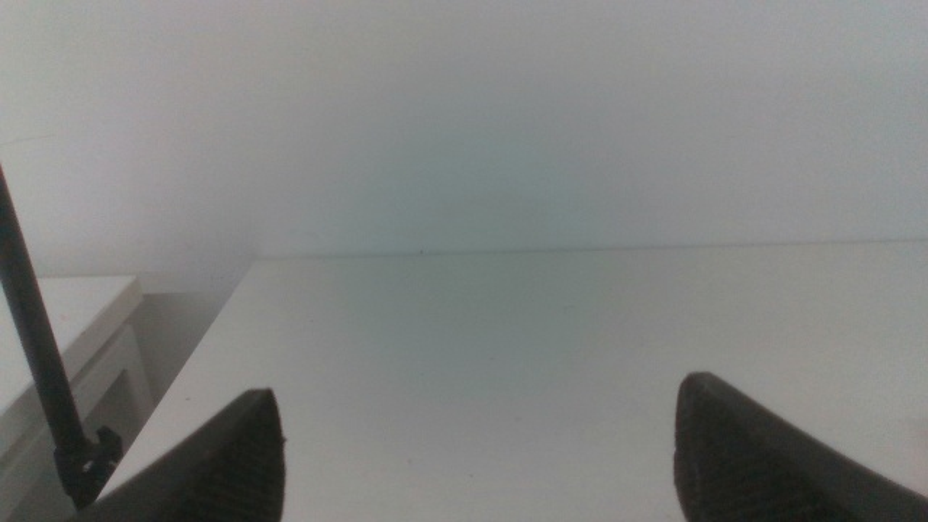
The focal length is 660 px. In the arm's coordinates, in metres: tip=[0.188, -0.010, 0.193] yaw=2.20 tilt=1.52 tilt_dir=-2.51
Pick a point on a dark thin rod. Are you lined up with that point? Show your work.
Dark thin rod: pixel (21, 284)
Where the gripper would land if lowered vertically: below the picture
Gap right in the picture ≈ -0.288 m
Gap up in the picture ≈ 0.283 m
Picture right, in the arm's axes = (cos(yaw), sin(yaw)) = (cos(2.20), sin(2.20)) = (-0.589, 0.808)
Picture up, in the arm's axes = (-sin(yaw), cos(yaw)) = (-0.808, -0.589)
Move = gap right × picture right + gap up × picture up = -0.288 × (-0.589, 0.808) + 0.283 × (-0.808, -0.589) = (-0.059, -0.399) m
Target = tip + move = (0.188, -0.010) + (-0.059, -0.399) = (0.129, -0.409) m
Length of the move = √((-0.059)² + (-0.399)²) = 0.403 m
Lined up (within 0.02 m)? 0.403 ≥ 0.02, so no
